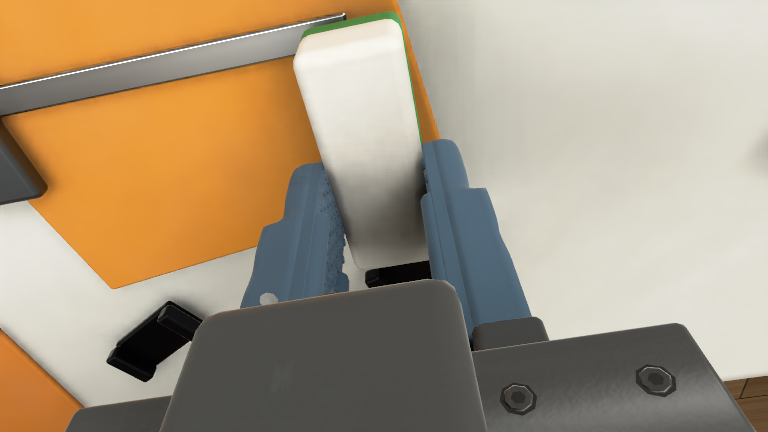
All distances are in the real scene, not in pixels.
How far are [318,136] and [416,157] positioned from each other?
0.029 m

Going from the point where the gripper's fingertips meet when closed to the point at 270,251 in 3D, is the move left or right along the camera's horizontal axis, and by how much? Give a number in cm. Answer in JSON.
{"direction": "left", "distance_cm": 2.6}

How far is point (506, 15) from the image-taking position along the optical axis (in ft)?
0.586

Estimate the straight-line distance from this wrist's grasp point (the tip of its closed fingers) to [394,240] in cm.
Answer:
1.8

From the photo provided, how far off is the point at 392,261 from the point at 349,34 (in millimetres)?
74

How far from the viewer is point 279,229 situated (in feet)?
0.409

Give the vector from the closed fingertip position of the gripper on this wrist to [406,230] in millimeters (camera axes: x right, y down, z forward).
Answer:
(8, 13, 2)

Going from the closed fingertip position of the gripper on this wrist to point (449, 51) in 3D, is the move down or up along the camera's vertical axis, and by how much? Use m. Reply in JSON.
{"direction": "up", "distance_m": 0.053}

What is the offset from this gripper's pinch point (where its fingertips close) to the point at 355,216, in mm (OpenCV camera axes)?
(-8, 9, -2)

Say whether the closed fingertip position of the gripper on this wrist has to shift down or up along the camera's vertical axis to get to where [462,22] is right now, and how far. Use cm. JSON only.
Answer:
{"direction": "up", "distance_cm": 6.2}

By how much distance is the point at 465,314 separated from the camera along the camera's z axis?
9.2 centimetres

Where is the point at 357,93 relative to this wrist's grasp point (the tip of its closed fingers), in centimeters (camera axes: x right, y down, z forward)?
(-0.6, -2.4, -2.6)

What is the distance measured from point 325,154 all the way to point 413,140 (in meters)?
0.026

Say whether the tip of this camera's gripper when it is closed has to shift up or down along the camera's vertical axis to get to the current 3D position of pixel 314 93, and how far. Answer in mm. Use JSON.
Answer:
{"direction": "up", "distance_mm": 24}

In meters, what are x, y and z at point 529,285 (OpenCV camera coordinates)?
(0.077, 0.037, 0.260)

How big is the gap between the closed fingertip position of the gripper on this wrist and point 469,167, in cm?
7.1

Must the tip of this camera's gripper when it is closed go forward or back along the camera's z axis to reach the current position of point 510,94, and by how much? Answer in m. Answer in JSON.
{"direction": "forward", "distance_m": 0.038}

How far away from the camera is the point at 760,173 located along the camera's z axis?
0.222 m

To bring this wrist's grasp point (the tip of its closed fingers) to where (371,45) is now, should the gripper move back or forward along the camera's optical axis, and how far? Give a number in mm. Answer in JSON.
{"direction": "back", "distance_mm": 33}

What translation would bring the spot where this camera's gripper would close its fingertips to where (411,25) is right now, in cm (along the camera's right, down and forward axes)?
(1.1, -6.1, 2.2)
